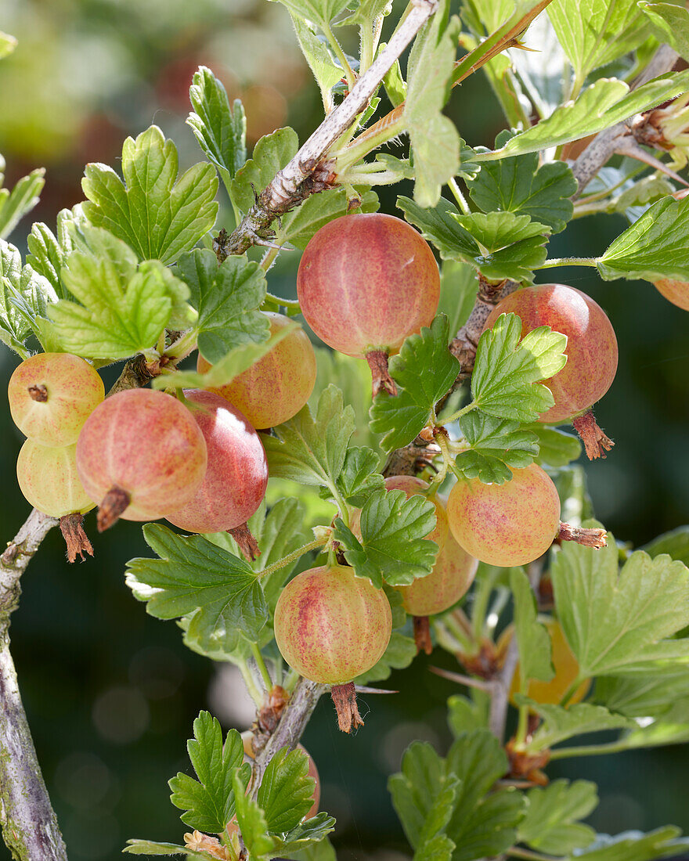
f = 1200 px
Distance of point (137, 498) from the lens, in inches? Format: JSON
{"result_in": 6.2}

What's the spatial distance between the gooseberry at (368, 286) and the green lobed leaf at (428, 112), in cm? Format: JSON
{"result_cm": 3.0}

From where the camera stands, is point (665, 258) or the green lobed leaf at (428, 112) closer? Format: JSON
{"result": "green lobed leaf at (428, 112)"}

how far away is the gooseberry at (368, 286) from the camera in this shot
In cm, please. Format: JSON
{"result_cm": 17.6}

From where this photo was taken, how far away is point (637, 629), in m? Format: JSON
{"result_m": 0.227}

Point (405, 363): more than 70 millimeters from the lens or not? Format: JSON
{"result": true}

